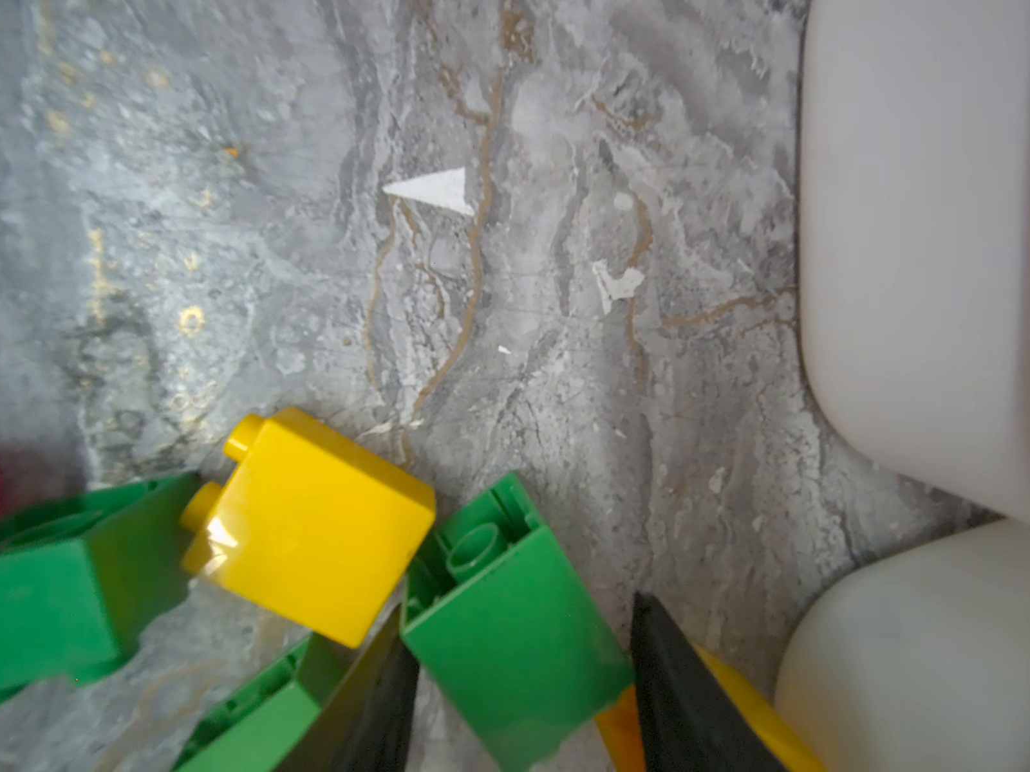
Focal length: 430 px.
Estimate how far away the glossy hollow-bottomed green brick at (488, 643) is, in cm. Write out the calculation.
True span ≈ 3.1 cm
Endpoints: (436, 681), (579, 577)
Apparent span = √((579 - 436)² + (681 - 577)²) = 177 px
Distance = focal length · true span / apparent span = 430 · 3.1 / 177 = 7.5 cm
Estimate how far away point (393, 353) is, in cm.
10.1
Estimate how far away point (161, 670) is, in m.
0.10
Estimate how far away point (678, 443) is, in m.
0.12
